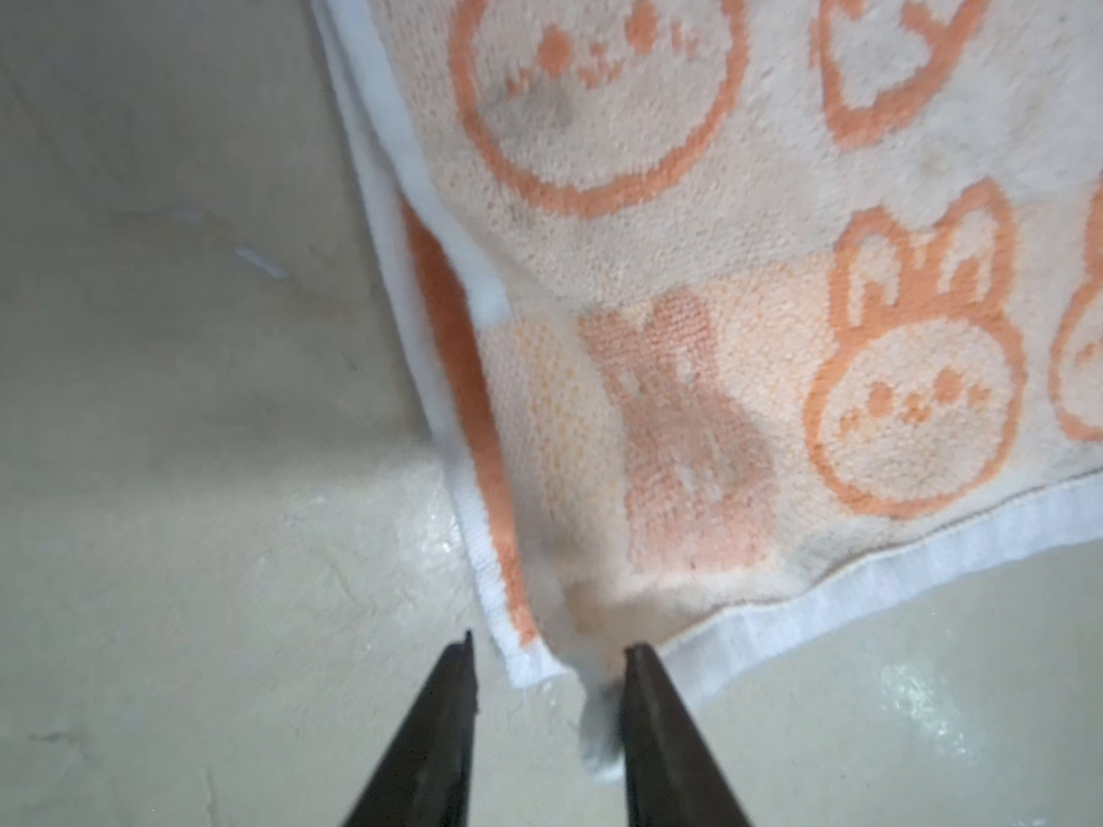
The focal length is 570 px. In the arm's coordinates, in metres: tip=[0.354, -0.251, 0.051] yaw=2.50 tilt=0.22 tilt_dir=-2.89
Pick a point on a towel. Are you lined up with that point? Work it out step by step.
Towel: at (866, 179)
Where the gripper would land: (522, 544)
Error right in the picture ≈ 0.067 m
Error up in the picture ≈ 0.075 m
Picture right, in the arm's axes = (cos(yaw), sin(yaw)) = (cos(2.50), sin(2.50)) = (-0.801, 0.598)
Picture up, in the arm's axes = (-sin(yaw), cos(yaw)) = (-0.598, -0.801)
Move = error right × picture right + error up × picture up = 0.067 × (-0.801, 0.598) + 0.075 × (-0.598, -0.801) = (-0.099, -0.020) m
New position = tip + move = (0.354, -0.251) + (-0.099, -0.020) = (0.255, -0.271) m
Length of the move = √((-0.099)² + (-0.020)²) = 0.101 m
Lined up (within 0.02 m)? 0.101 ≥ 0.02, so no
